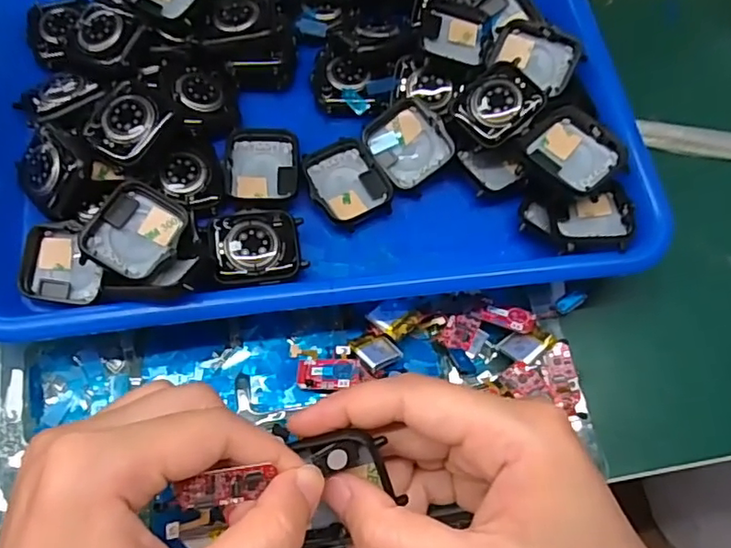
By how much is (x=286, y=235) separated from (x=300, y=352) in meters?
0.056

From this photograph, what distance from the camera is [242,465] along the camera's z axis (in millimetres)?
168

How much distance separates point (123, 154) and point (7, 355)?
106mm

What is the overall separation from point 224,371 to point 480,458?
136mm

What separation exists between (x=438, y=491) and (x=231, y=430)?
0.088m

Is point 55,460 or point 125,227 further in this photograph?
point 125,227

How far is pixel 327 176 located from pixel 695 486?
0.569 meters

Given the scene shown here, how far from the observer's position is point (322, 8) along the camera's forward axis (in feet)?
1.089

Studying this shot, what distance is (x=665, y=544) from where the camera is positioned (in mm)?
659

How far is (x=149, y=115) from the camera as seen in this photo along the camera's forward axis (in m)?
0.266

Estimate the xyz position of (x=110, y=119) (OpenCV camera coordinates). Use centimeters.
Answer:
(-12.0, -7.2, 26.6)

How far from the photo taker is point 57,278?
25.9 cm

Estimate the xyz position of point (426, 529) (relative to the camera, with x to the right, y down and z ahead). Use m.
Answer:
(0.018, 0.077, 0.172)

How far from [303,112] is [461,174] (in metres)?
0.091

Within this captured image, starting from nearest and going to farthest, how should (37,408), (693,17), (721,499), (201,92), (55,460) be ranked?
(55,460) < (37,408) < (201,92) < (693,17) < (721,499)

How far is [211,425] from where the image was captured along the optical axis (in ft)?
0.530

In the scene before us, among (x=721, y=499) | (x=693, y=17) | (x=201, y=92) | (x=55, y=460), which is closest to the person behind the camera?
(x=55, y=460)

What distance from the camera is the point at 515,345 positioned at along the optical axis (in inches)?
11.08

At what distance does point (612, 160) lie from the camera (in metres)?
0.289

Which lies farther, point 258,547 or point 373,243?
point 373,243

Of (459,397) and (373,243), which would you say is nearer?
(459,397)

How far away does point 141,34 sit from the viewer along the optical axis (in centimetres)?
29.0

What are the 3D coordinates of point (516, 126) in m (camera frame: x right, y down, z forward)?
(0.073, -0.072, 0.295)
